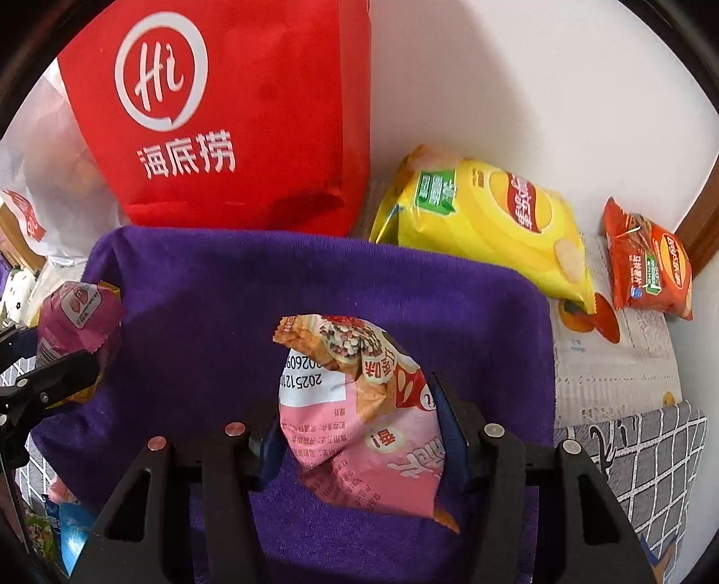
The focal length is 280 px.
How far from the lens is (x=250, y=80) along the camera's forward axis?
91 millimetres

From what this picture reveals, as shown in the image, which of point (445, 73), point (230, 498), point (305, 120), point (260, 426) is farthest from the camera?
point (445, 73)

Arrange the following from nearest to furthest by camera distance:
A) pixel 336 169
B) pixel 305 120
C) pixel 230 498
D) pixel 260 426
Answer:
pixel 230 498, pixel 260 426, pixel 305 120, pixel 336 169

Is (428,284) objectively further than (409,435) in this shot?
Yes

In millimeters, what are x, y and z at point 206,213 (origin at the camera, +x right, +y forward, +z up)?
(-115, 170, 67)

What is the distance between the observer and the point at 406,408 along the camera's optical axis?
0.279ft

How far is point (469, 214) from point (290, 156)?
0.386ft

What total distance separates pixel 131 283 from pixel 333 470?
0.22m

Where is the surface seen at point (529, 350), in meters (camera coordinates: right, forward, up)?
(0.091, 0.133, -0.025)

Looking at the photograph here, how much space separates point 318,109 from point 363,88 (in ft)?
0.23

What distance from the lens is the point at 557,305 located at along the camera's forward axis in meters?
0.18

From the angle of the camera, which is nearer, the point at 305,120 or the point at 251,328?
the point at 305,120

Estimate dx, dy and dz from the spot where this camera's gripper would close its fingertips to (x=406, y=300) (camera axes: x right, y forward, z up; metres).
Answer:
(0.023, 0.035, 0.039)

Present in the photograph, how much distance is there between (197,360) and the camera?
0.484ft

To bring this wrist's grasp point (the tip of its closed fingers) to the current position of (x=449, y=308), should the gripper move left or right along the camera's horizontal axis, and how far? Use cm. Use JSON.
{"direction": "right", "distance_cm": 4.9}

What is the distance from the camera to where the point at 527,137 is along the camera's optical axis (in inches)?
7.42

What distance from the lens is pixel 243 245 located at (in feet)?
0.54

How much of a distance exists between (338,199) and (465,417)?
5.23 inches

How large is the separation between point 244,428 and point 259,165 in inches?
5.31

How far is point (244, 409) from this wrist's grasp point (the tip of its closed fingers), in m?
0.07

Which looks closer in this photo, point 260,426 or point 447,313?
point 260,426

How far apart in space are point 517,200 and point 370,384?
0.18 metres

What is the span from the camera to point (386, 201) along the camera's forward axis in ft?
0.60

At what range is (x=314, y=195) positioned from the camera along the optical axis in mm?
150

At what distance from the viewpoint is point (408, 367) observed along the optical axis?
9.2cm

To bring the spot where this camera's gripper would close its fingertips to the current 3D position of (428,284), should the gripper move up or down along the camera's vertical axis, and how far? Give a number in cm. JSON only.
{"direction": "up", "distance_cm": 4.9}

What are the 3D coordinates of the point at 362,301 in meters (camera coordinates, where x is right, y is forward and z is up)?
(-0.001, 0.167, 0.002)
